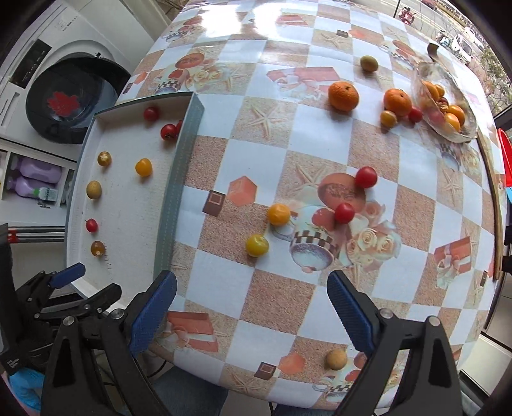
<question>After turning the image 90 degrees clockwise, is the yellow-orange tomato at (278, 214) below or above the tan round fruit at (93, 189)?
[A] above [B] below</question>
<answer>[B]</answer>
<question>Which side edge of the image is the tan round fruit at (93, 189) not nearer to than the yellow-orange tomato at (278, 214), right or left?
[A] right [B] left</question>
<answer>[A]</answer>
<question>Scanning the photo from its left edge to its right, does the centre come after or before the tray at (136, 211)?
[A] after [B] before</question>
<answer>[A]</answer>
